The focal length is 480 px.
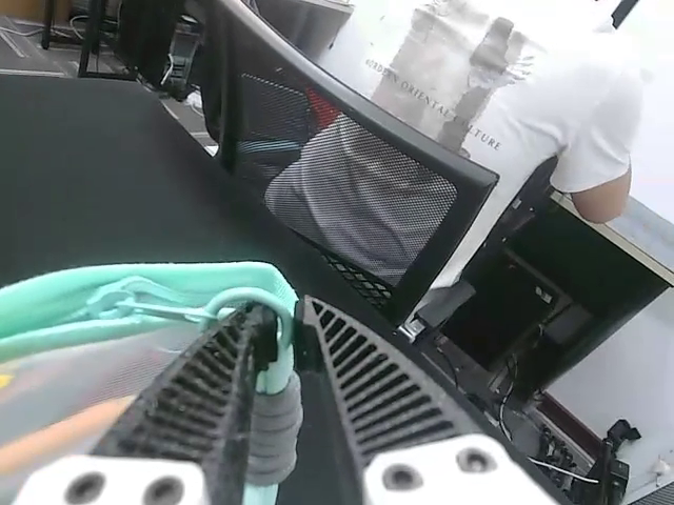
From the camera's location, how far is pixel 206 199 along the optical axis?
1.809ft

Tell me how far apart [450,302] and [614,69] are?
429mm

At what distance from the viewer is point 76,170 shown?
1.629 feet

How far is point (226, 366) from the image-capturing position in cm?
10.0

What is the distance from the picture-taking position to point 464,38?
72.2cm

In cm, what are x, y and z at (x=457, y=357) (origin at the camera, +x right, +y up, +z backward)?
(40.4, -35.6, -153.5)

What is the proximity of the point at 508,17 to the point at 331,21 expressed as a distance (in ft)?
4.232

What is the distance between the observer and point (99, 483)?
6.9 cm

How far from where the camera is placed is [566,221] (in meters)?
1.289

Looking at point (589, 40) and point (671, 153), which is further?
point (671, 153)

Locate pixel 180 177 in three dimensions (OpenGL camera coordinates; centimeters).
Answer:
(-17.7, 8.1, -56.3)

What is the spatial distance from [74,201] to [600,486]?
1317 millimetres

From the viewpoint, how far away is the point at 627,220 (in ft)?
4.303

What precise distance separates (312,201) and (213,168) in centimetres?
18.5

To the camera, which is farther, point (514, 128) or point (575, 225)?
point (575, 225)

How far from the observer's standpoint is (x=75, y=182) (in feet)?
1.580

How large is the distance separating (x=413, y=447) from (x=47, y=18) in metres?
2.456

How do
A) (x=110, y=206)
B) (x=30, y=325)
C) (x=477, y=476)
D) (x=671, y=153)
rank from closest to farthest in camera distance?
1. (x=477, y=476)
2. (x=30, y=325)
3. (x=110, y=206)
4. (x=671, y=153)

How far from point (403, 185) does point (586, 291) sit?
0.989 m

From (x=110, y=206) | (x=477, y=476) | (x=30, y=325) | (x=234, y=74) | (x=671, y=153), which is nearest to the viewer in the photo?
(x=477, y=476)

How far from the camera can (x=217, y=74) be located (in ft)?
2.291

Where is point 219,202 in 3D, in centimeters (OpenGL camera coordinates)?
(-13.0, 5.1, -55.6)

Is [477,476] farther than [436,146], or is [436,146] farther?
[436,146]
